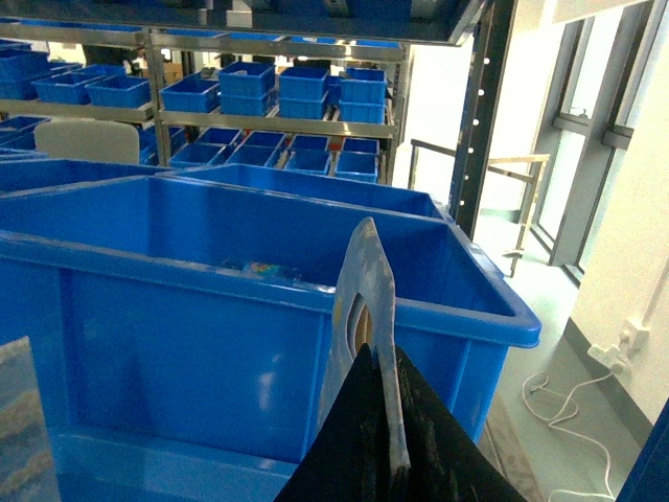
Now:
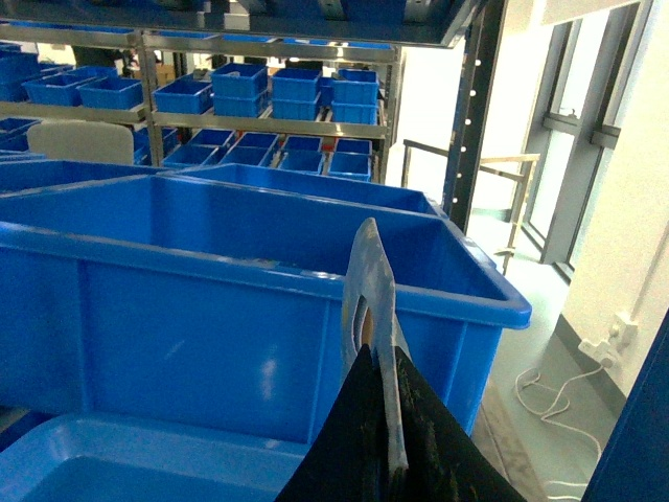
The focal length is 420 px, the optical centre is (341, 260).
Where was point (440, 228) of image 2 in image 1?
[445, 233]
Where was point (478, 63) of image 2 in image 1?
[486, 61]
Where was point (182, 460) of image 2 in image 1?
[170, 479]
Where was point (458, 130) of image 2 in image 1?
[465, 130]
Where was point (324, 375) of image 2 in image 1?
[319, 393]
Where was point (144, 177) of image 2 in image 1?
[142, 178]
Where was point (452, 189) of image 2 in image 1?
[458, 191]
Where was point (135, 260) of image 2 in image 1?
[120, 270]
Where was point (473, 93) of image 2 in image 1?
[481, 92]
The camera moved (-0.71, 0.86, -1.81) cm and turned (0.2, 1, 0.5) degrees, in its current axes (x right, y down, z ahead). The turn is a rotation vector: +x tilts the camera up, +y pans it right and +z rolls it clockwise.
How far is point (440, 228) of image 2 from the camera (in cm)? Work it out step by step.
Match in image 1: (445, 233)
Lens distortion: small
With the camera's turn undone = (445, 233) rotated by (-0.2, -1, -0.5) degrees = (437, 234)
Shift in y = 234 − 228 = 6 px, too small to triangulate
Depth by eye ≈ 62.6 cm
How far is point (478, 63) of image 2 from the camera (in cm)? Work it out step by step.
Match in image 1: (486, 61)
Lens distortion: small
With the camera's turn undone = (486, 61) rotated by (-0.2, -1, -0.5) degrees = (476, 63)
Shift in x = 476 − 478 = -2 px, too small to triangulate
Depth by eye ≈ 67.9 cm
